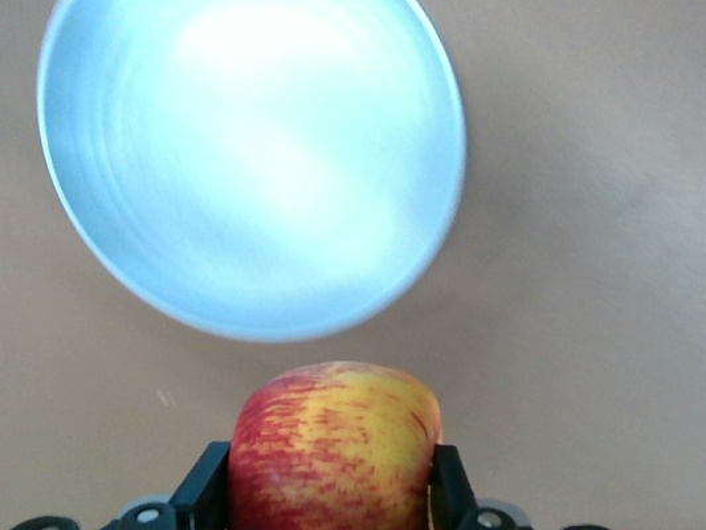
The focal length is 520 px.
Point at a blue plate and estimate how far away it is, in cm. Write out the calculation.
Pixel: (252, 129)
Opposite edges: (45, 155), (464, 155)
Size in the image = 464 - 45 = 419 px
True size ~ 19.8 cm
Distance = focal length * true size / size in the image = 520 * 19.8 / 419 = 24.6 cm
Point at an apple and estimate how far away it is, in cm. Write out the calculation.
Pixel: (335, 439)
Opposite edges: (229, 483), (427, 483)
Size in the image = 427 - 229 = 198 px
True size ~ 5.2 cm
Distance = focal length * true size / size in the image = 520 * 5.2 / 198 = 13.7 cm
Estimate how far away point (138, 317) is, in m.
0.312
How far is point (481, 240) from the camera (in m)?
0.288
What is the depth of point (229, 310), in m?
0.289
